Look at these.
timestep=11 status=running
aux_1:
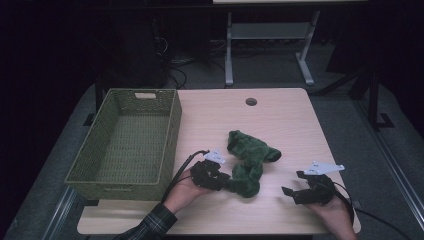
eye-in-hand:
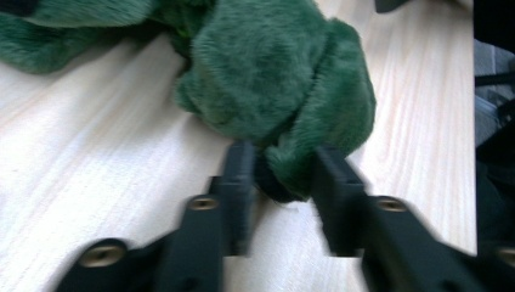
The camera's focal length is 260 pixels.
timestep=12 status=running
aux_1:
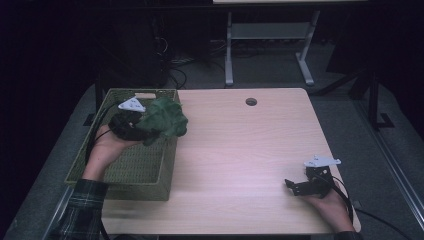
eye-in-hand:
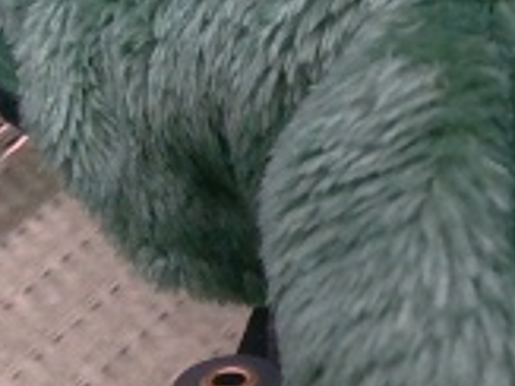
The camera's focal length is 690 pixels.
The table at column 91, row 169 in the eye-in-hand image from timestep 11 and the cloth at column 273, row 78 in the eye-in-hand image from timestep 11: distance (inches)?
3.9 inches

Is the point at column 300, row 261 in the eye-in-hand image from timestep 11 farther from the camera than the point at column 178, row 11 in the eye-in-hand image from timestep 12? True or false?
True

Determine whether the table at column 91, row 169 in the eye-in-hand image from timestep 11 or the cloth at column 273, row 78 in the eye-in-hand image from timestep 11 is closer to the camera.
The cloth

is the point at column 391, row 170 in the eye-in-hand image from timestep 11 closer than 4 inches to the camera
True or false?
False

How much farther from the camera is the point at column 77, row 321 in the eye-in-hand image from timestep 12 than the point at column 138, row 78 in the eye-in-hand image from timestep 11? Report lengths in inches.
5.7 inches

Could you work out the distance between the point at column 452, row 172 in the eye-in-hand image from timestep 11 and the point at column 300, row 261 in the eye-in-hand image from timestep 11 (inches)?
5.1 inches

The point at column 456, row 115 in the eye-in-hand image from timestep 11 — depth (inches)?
8.1 inches

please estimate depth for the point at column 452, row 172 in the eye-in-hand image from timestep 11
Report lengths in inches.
7.1 inches

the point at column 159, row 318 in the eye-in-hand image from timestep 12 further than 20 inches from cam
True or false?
False

